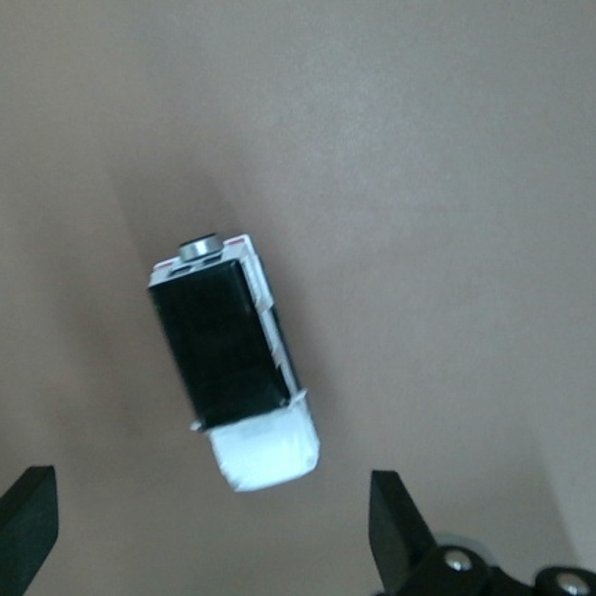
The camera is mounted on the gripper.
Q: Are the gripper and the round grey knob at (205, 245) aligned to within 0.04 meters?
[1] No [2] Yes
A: 1
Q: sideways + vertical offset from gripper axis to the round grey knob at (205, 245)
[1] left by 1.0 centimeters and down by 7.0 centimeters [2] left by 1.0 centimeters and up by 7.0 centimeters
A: 2
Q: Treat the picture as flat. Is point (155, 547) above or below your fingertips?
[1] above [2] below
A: 2
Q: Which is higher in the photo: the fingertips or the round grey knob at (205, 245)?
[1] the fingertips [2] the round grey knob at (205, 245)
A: 2
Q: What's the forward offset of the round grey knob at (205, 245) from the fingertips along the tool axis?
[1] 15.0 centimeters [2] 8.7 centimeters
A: 2
